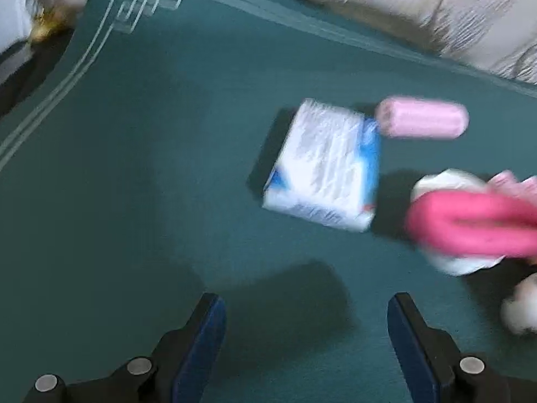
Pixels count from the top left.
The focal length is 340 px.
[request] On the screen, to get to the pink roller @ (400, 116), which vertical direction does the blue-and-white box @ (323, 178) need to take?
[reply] up
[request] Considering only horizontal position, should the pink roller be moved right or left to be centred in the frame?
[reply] left
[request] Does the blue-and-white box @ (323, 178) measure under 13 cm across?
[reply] Yes.
